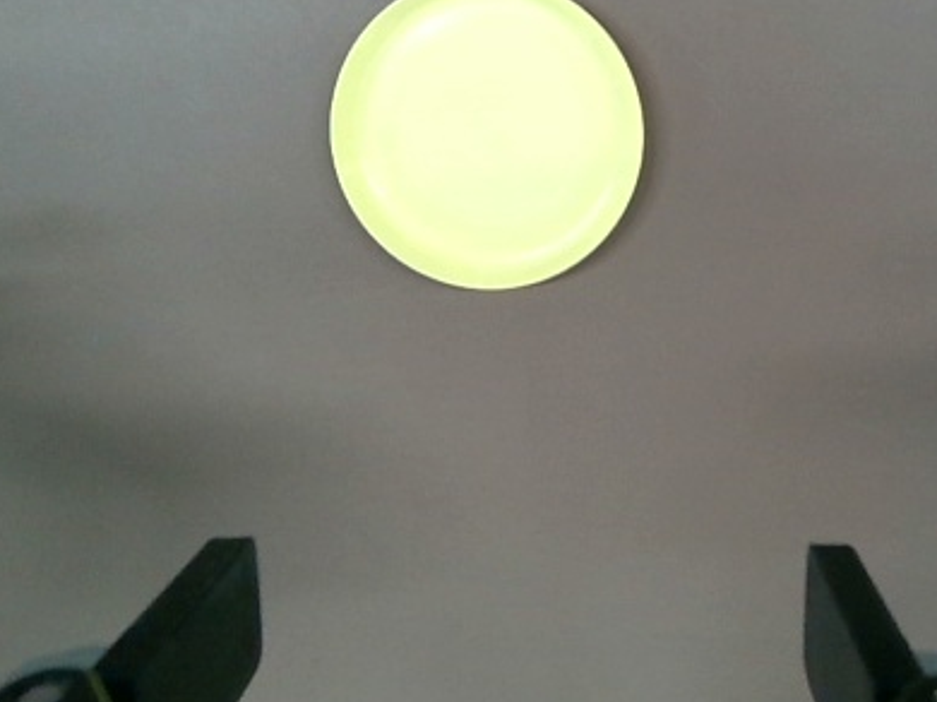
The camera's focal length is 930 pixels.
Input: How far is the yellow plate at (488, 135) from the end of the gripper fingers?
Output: about 41.9 cm
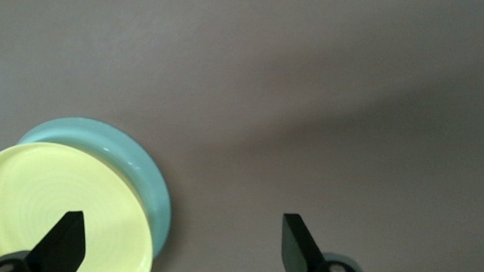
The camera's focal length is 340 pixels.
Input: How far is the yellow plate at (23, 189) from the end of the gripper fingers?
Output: about 22.0 cm
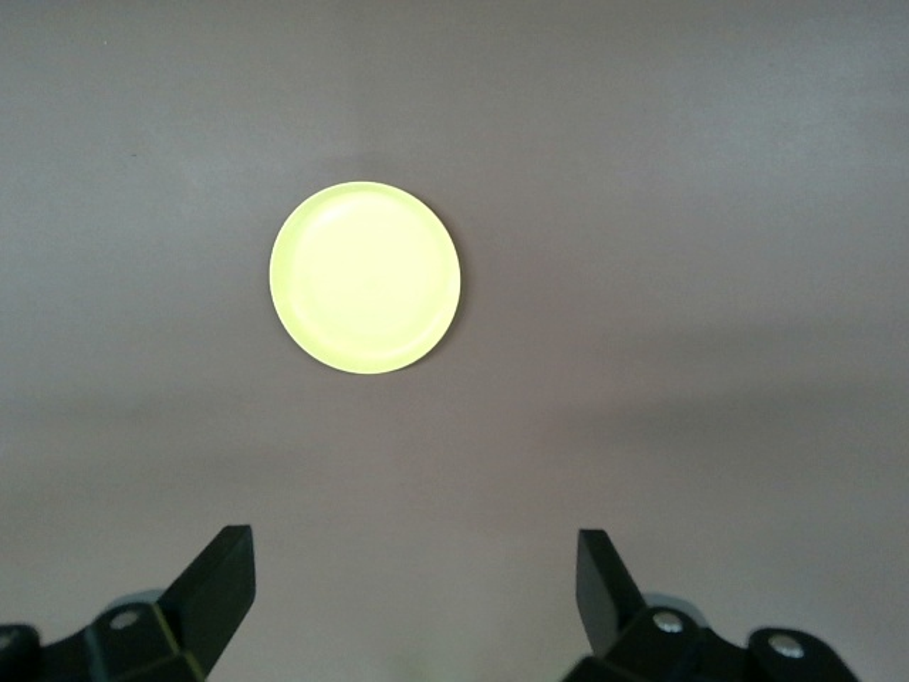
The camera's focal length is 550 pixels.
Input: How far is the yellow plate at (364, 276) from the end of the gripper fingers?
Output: about 41.0 cm
